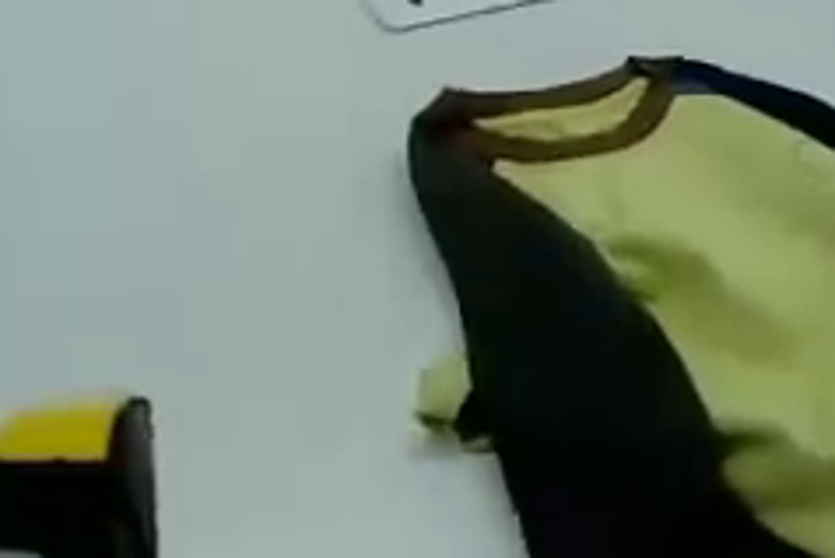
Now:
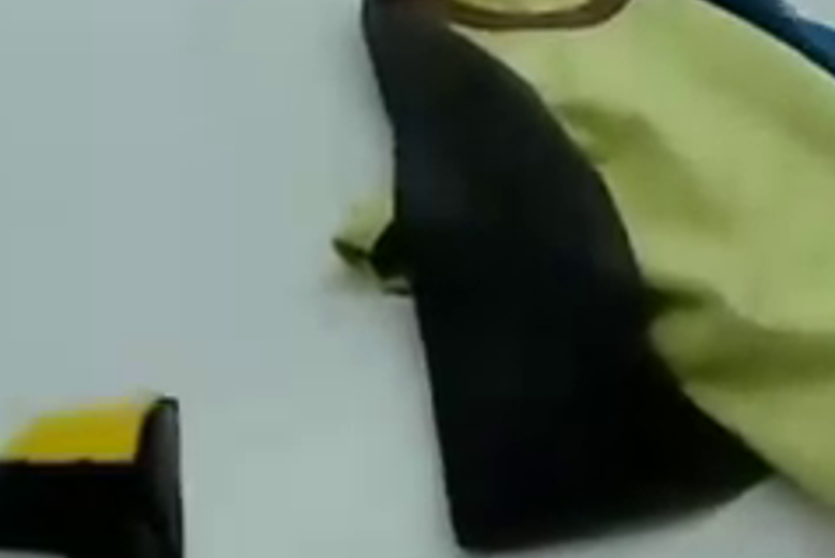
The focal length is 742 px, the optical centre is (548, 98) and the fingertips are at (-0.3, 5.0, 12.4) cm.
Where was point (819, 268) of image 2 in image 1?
out of view
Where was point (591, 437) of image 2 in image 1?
out of view
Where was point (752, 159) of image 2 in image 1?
[803, 281]
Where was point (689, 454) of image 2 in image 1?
out of view
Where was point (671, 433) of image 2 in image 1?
out of view
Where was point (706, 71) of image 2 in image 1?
[751, 187]
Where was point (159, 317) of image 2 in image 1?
[233, 469]
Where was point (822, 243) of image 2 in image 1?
out of view
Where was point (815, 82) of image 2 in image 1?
out of view
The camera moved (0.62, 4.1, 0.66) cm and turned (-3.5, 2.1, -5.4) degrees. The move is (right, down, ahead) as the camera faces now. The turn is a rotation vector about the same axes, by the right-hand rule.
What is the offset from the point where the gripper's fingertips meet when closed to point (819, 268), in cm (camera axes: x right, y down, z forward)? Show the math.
Match in image 1: out of view, so can't triangulate
Estimated depth ≈ 23.3 cm
Right of the camera ≈ 9.1 cm
Down from the camera ≈ 5.7 cm
Offset = (right, down, depth) - fingertips = (9.1, 5.7, 23.3) - (-0.3, 5.0, 12.4) = (9.4, 0.7, 10.9) cm
Between the fingers? no
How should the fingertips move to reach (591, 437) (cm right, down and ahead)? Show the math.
Match in image 1: out of view, so can't triangulate
Estimated depth ≈ 18.9 cm
Right of the camera ≈ 1.2 cm
Down from the camera ≈ 9.3 cm
Offset = (right, down, depth) - fingertips = (1.2, 9.3, 18.9) - (-0.3, 5.0, 12.4) = (1.5, 4.3, 6.5) cm
Between the fingers? no
